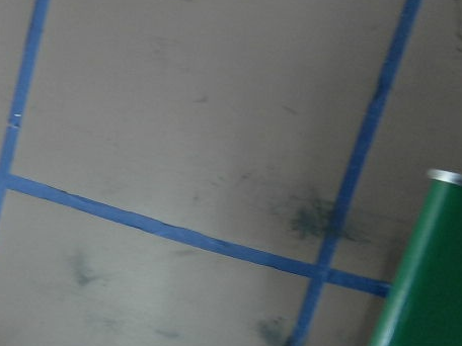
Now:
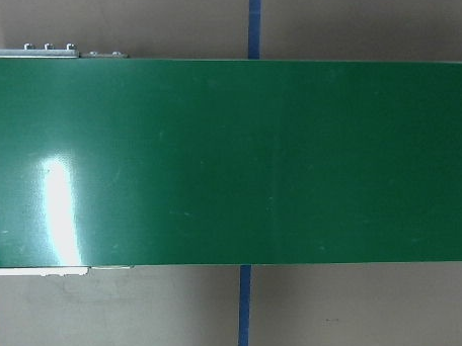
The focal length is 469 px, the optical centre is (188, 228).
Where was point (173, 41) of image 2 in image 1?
out of view
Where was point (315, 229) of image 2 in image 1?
out of view
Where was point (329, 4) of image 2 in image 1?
out of view
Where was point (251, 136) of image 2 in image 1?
out of view
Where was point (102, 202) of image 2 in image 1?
out of view
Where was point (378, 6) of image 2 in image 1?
out of view
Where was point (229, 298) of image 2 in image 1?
out of view
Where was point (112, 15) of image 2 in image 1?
out of view
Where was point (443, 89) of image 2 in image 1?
out of view
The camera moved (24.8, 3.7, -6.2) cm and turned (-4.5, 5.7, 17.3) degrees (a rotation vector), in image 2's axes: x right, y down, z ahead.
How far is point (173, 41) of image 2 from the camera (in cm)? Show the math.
Match in image 1: out of view, so can't triangulate
Depth: about 38.6 cm
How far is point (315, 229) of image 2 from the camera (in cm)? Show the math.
Match in image 1: out of view, so can't triangulate
Depth: about 35.7 cm
